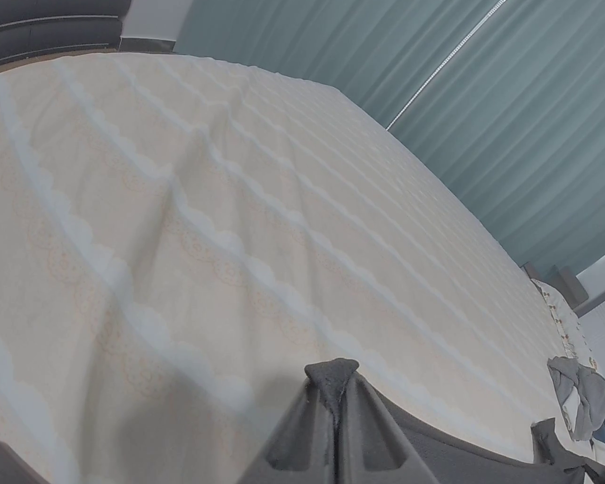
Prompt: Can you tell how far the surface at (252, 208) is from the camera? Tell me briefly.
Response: It's 21.2 centimeters away.

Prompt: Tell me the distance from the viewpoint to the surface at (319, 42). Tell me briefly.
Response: 113.9 centimeters.

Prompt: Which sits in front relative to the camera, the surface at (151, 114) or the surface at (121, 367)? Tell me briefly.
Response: The surface at (121, 367) is nearer.

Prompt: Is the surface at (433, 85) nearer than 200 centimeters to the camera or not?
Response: Yep.

